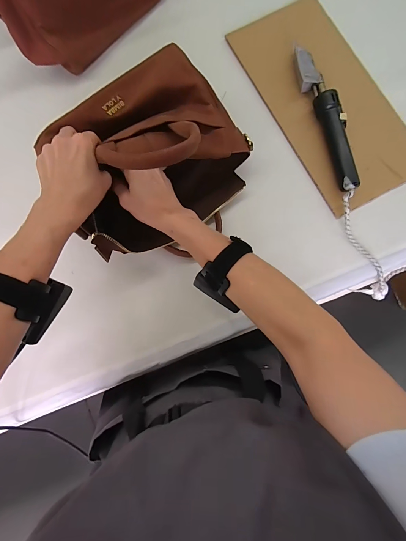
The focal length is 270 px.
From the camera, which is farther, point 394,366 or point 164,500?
point 394,366

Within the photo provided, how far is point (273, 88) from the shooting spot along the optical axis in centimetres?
49.3

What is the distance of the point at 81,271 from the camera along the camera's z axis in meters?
0.454

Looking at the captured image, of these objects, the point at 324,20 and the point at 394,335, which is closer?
the point at 324,20

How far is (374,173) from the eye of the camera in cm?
46.4

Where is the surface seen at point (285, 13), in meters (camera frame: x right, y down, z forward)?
(0.154, -0.482, 0.515)

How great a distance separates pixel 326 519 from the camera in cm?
13.7

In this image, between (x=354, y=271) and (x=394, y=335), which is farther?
(x=394, y=335)

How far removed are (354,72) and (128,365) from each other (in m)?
0.645

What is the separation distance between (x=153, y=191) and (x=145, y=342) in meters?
0.235

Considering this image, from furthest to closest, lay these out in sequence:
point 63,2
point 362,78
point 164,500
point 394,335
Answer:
point 394,335, point 362,78, point 63,2, point 164,500

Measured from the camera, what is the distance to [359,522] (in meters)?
0.132

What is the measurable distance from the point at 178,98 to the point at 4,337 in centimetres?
35.5

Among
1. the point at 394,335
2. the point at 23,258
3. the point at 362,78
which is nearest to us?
the point at 23,258

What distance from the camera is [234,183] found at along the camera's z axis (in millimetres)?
444

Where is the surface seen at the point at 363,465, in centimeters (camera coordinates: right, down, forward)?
(9.2, 11.2, 15.7)

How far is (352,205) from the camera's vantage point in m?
0.463

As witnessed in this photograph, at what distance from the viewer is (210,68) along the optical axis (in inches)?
19.42

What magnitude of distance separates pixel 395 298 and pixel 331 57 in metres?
1.171

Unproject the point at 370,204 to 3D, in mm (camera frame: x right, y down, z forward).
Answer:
(283, -111, 463)

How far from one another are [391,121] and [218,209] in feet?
1.107

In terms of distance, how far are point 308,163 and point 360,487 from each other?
44.9 centimetres

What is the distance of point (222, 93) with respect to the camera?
491 mm
